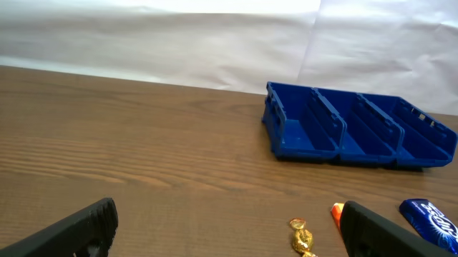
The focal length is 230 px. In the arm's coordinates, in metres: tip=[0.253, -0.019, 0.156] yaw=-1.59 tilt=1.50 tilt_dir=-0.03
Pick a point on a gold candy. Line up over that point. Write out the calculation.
Gold candy: pixel (303, 238)
Where the gripper would land: below the picture
Error right in the picture ≈ 0.105 m
Error up in the picture ≈ 0.102 m
Picture right, in the arm's axes = (cos(yaw), sin(yaw)) = (cos(-1.59), sin(-1.59)) = (-0.019, -1.000)
Picture up, in the arm's axes = (-sin(yaw), cos(yaw)) = (1.000, -0.019)
Move = error right × picture right + error up × picture up = 0.105 × (-0.019, -1.000) + 0.102 × (1.000, -0.019) = (0.100, -0.107) m
Goal = tip + move = (0.253, -0.019) + (0.100, -0.107) = (0.353, -0.126) m
Distance to move = √(0.100² + (-0.107)²) = 0.146 m
Lined up to begin with (within 0.02 m)? 0.146 ≥ 0.02, so no
